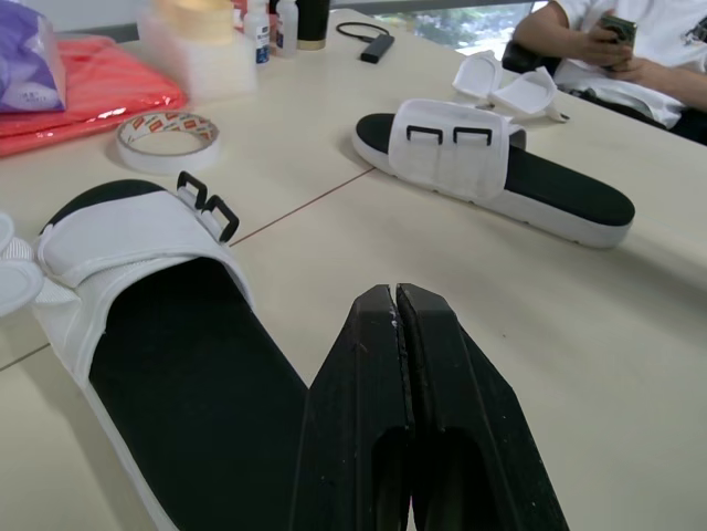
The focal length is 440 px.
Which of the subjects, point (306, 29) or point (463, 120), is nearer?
point (463, 120)

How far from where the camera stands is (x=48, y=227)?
218 millimetres

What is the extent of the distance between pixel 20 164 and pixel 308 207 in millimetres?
238

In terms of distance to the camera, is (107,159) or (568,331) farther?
(107,159)

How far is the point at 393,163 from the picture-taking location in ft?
1.28

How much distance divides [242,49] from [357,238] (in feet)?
0.91

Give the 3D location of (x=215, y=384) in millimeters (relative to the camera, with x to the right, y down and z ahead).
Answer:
(-66, 55, 205)

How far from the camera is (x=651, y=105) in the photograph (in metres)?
0.90

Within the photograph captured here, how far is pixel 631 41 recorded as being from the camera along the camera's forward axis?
0.88m

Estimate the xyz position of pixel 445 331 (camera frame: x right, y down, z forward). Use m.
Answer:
(0.015, 0.011, 0.073)

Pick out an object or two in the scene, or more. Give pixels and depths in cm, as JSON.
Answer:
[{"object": "seated person", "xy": [618, 55], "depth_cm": 89.9}]

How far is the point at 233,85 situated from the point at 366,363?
1.581ft

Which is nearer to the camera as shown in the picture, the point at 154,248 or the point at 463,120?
the point at 154,248

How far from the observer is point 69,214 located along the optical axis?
0.24 m

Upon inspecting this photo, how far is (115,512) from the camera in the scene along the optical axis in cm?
17.6

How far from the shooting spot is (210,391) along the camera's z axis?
202mm

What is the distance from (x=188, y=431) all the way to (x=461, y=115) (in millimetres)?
311

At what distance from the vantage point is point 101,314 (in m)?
0.19
